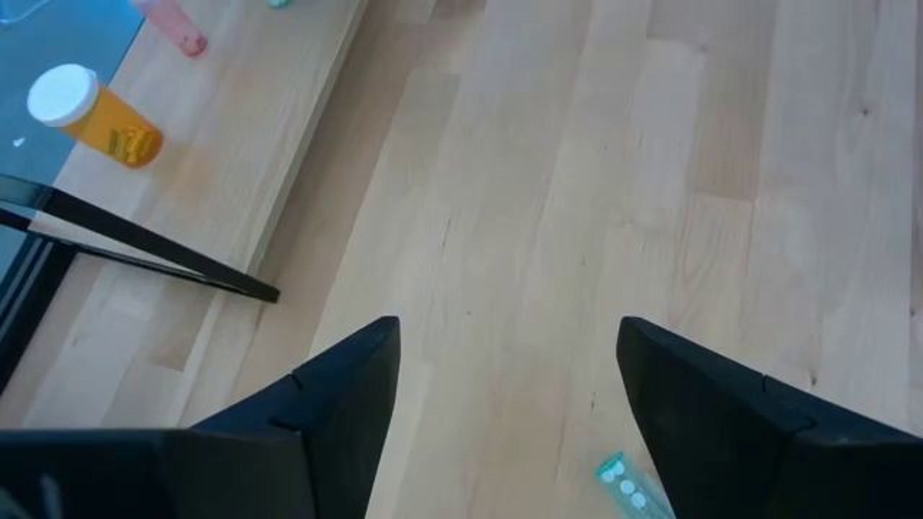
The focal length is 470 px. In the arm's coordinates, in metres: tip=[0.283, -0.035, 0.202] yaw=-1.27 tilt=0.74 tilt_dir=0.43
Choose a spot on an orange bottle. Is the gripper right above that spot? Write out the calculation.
Orange bottle: pixel (72, 103)
Spot straight below the gripper: (519, 414)
Error right in the picture ≈ -0.280 m
Error up in the picture ≈ 0.187 m
Picture right, in the arm's axes = (cos(yaw), sin(yaw)) = (cos(-1.27), sin(-1.27)) = (0.296, -0.955)
Picture up, in the arm's axes = (-sin(yaw), cos(yaw)) = (0.955, 0.296)
Move = error right × picture right + error up × picture up = -0.280 × (0.296, -0.955) + 0.187 × (0.955, 0.296) = (0.096, 0.323) m
Goal = tip + move = (0.283, -0.035) + (0.096, 0.323) = (0.379, 0.288) m
Length of the move = √(0.096² + 0.323²) = 0.337 m
Lined up (within 0.02 m)? 0.337 ≥ 0.02, so no
